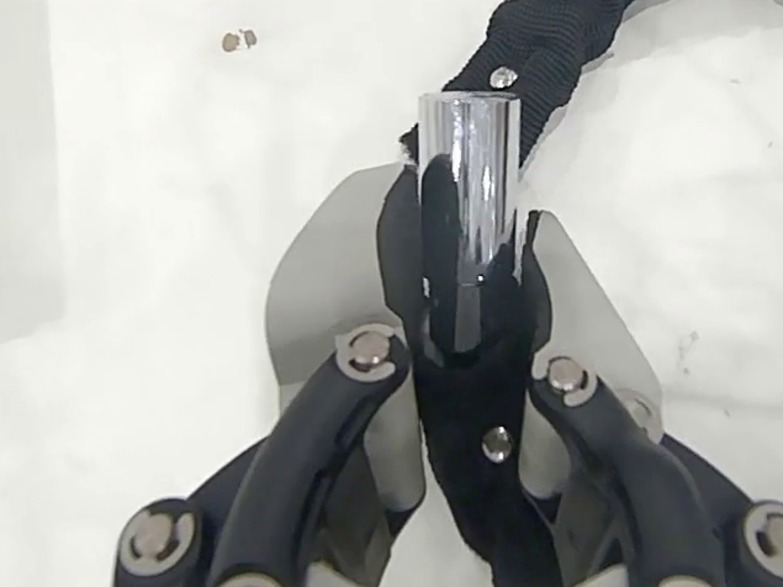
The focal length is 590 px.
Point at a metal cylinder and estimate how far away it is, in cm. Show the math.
Location: (469, 136)
Edges: (469, 93), (469, 355)
Size in pixels = 355 - 93 = 262 px
Real size: about 5.1 cm
Distance = focal length * real size / size in pixels = 590 * 5.1 / 262 = 11.5 cm
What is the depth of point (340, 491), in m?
0.078
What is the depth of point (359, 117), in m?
0.151
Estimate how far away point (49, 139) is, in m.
0.156
